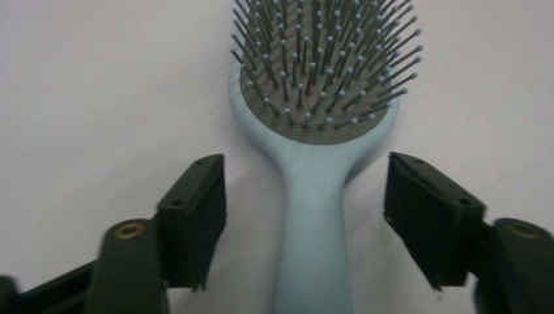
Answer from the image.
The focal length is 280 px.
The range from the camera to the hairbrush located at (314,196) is 8.5 centimetres.
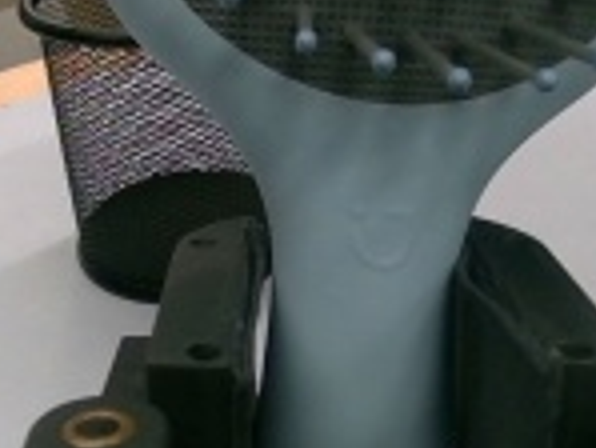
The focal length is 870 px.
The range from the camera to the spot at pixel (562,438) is 7.7 centimetres.
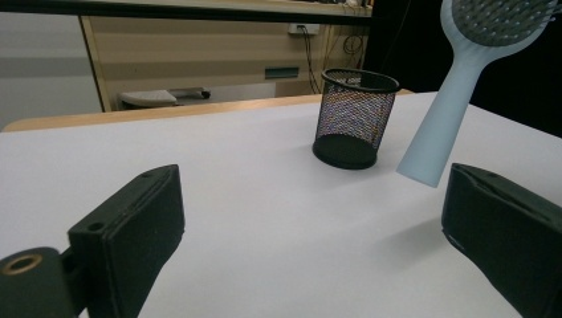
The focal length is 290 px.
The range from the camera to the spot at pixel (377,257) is 22.9 centimetres.
